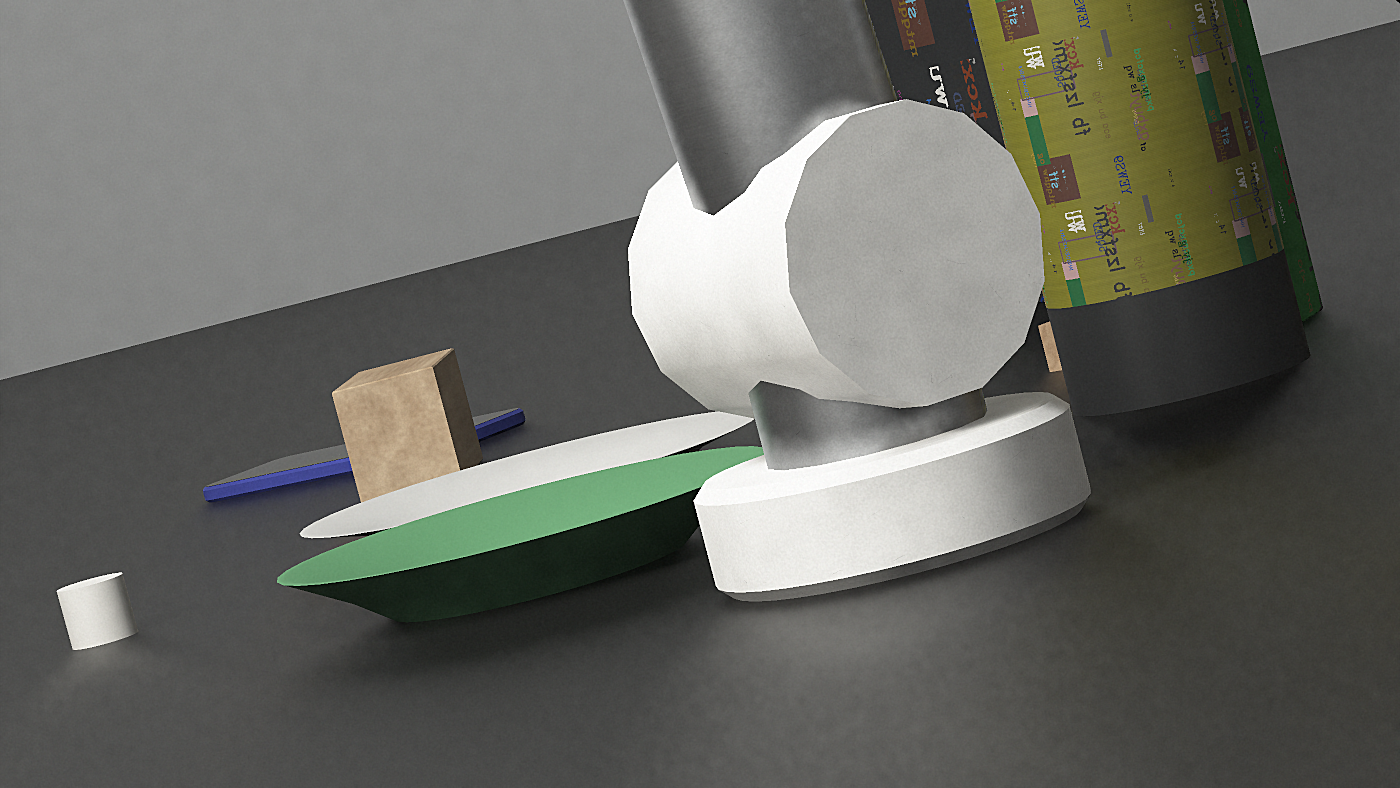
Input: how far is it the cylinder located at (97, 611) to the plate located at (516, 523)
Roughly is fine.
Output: 0.2 meters
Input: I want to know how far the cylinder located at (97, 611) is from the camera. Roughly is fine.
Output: 1.6 meters
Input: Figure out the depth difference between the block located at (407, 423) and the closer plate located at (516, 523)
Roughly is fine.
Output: 0.4 meters
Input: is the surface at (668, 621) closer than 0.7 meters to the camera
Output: no
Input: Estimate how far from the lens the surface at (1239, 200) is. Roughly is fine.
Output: 1.5 meters
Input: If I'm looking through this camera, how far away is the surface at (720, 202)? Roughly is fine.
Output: 1.3 meters
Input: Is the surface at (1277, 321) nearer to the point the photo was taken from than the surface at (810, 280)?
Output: no
